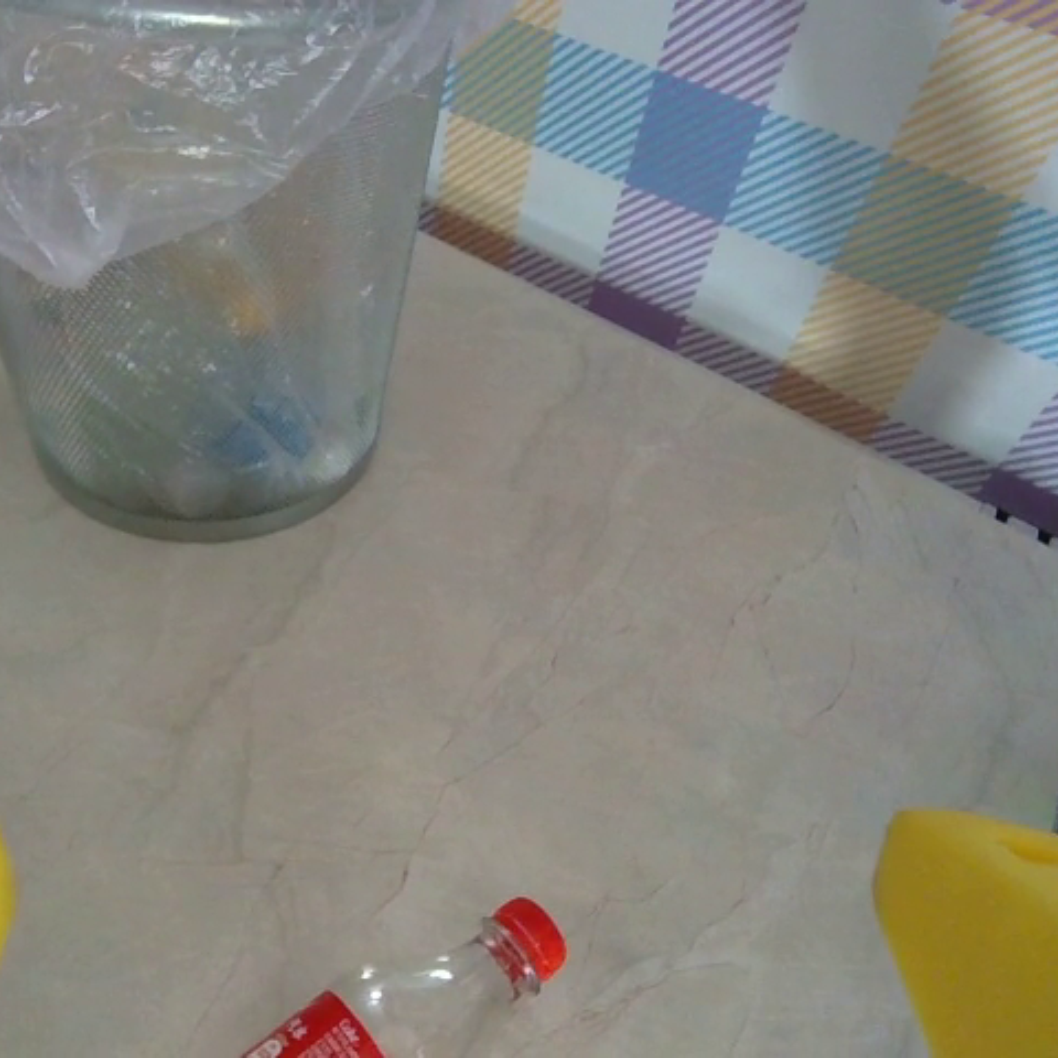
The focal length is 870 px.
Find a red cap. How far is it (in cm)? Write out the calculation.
Pixel: (519, 915)
Opposite edges: (510, 902), (559, 967)
Apparent size = sqrt((559 - 510)**2 + (967 - 902)**2) = 81 px
Real size ~ 2.9 cm
Depth = focal length * real size / apparent size = 870 * 2.9 / 81 = 31.1 cm
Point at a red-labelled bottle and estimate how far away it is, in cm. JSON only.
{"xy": [430, 1008], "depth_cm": 33.6}
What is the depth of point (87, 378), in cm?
40.0
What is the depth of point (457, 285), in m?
0.70
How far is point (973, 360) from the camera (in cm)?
61.6
